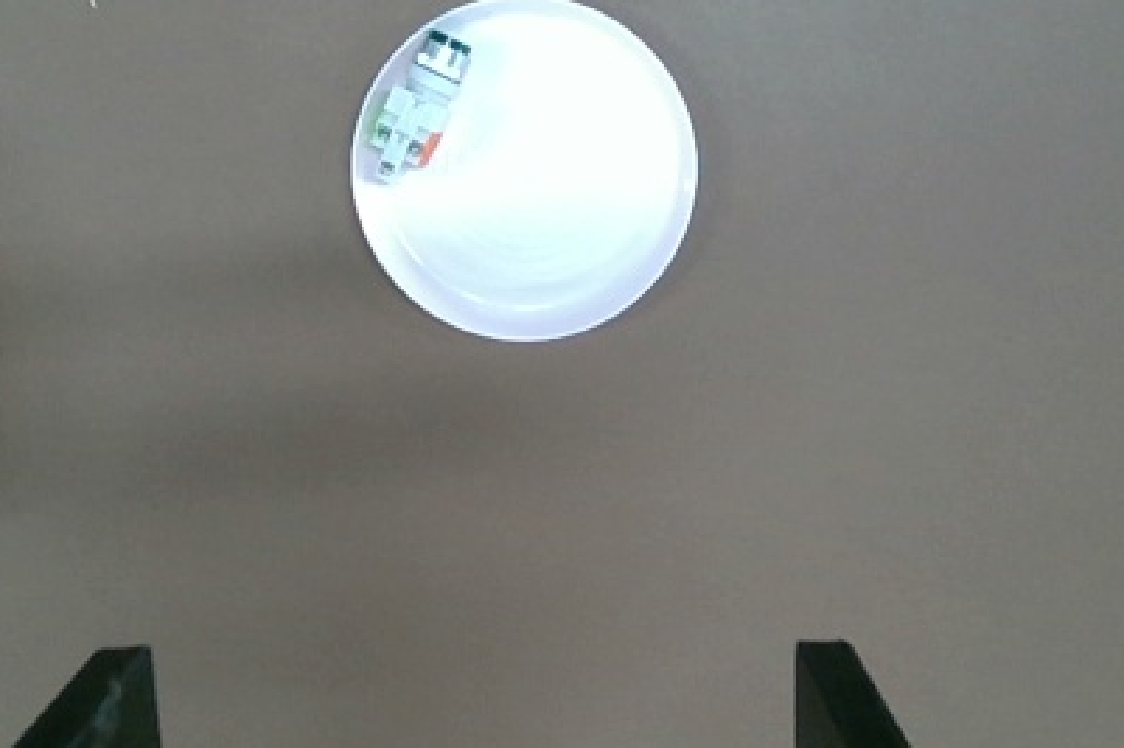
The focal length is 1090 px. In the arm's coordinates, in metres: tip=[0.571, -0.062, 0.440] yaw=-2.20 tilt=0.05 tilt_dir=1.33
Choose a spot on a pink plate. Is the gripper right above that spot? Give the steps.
Pink plate: pixel (570, 236)
Spot straight below the gripper: (556, 271)
Error right in the image ≈ 0.008 m
Error up in the image ≈ 0.019 m
Image right, in the arm's axes = (cos(yaw), sin(yaw)) = (cos(-2.20), sin(-2.20)) = (-0.589, -0.808)
Image up, in the arm's axes = (-sin(yaw), cos(yaw)) = (0.808, -0.589)
Move = error right · image right + error up · image up = 0.008 · (-0.589, -0.808) + 0.019 · (0.808, -0.589) = (0.011, -0.018) m
Target = tip + move = (0.571, -0.062) + (0.011, -0.018) = (0.582, -0.080) m
Length of the move = √(0.011² + (-0.018)²) = 0.021 m
Lined up (within 0.02 m)? 0.021 ≥ 0.02, so no
